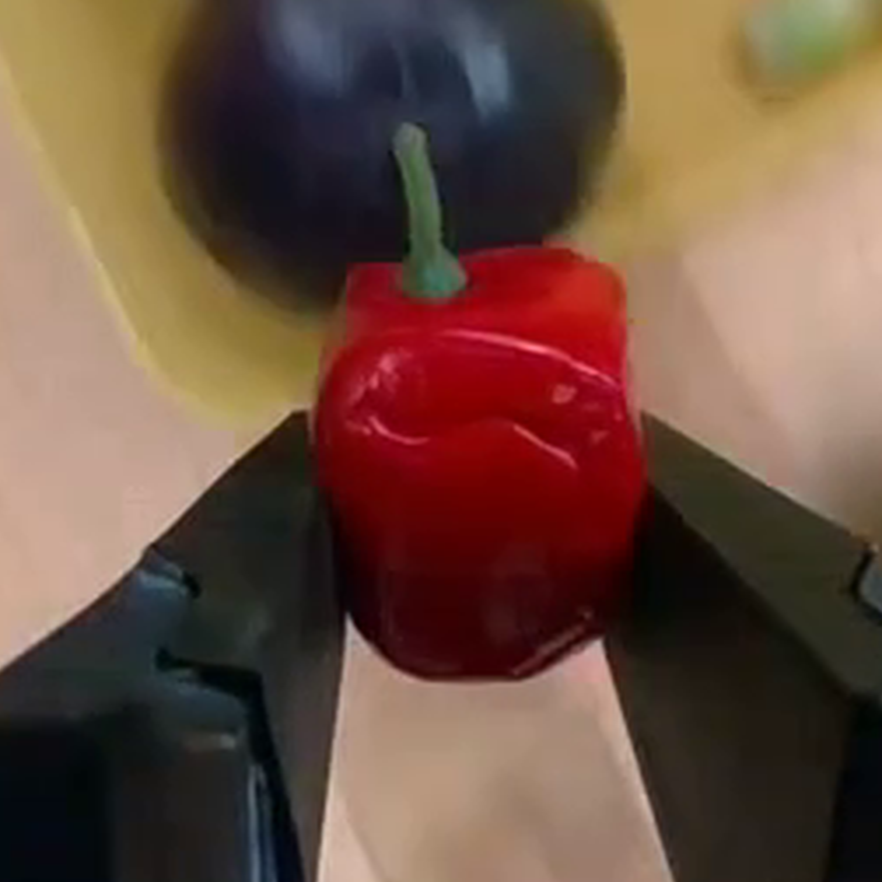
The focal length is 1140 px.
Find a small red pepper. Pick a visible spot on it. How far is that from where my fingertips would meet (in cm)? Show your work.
Where the fingertips would meet: pixel (456, 470), depth ≈ 10.9 cm
Small red pepper: pixel (477, 453), depth ≈ 9.0 cm
Forward = object depth − fingertip depth = 9.0 − 10.9 = -1.9 cm
Right of the fingertips ≈ 0.0 cm
Down from the fingertips ≈ -0.5 cm
Total distance = √(forward² + right² + down²) = √((-1.9)² + 0.0² + (-0.5)²) = 2.0 cm
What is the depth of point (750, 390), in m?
0.188
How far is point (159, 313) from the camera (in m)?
0.214
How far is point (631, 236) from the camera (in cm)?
19.4
